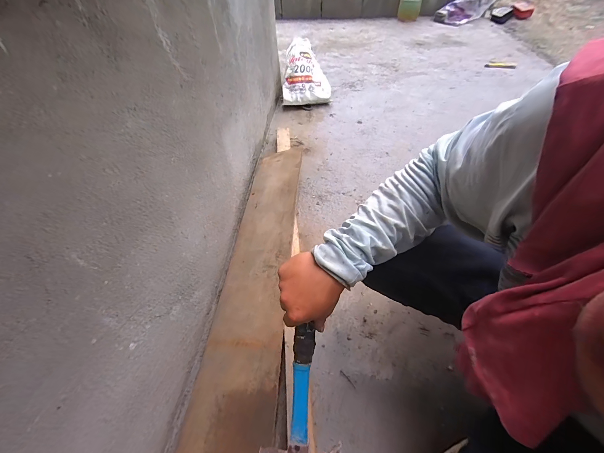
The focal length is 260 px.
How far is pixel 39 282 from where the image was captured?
27.9 cm

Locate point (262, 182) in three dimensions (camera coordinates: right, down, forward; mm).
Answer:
(-149, -165, 981)

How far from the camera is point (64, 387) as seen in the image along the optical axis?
1.014 ft

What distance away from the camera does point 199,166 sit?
1.995ft

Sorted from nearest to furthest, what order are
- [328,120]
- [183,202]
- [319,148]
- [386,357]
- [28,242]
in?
[28,242] → [183,202] → [386,357] → [319,148] → [328,120]

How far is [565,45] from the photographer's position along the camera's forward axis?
188.3 centimetres

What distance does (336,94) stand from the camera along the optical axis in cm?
145.7

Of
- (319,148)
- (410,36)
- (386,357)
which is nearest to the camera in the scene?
(386,357)

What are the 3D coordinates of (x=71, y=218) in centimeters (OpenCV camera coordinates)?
(-27.4, -1.0, 31.2)

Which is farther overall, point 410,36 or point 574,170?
point 410,36

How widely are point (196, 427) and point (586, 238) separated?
675 millimetres

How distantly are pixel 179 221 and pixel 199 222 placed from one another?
9.0 centimetres

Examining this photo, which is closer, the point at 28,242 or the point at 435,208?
the point at 28,242

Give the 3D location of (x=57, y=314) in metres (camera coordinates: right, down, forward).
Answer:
(-0.279, 0.100, 0.300)

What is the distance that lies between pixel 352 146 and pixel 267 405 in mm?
1000

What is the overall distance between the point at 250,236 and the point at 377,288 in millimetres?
462

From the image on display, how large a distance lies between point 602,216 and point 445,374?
22.06 inches

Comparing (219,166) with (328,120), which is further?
(328,120)

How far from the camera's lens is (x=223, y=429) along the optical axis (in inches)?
20.30

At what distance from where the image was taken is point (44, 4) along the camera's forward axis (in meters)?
0.272

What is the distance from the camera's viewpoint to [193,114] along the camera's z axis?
57.5 centimetres

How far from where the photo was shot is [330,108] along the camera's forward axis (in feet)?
4.508

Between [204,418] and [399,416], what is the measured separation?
15.71 inches
